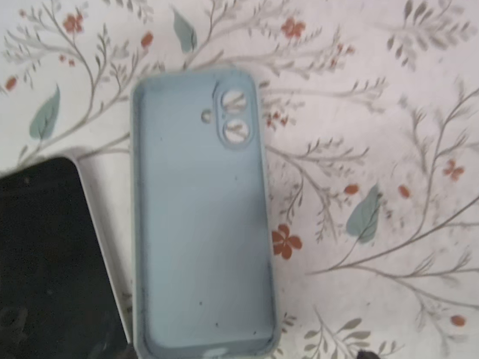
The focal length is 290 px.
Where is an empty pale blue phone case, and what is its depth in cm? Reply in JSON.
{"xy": [201, 221], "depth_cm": 16.4}
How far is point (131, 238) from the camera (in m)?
0.162
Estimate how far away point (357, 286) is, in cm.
16.0
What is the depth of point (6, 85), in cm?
17.4
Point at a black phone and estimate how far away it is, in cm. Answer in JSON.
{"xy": [39, 293], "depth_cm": 14.9}
